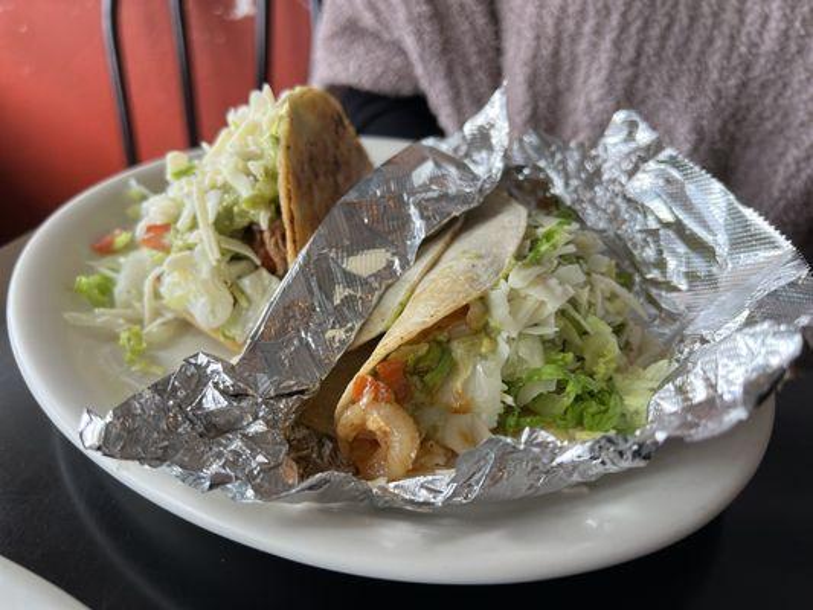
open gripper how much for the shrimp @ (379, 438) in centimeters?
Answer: 3.0
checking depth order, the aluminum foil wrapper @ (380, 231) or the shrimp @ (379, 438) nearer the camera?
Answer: shrimp
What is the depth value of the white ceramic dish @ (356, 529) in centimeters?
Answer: 40.2
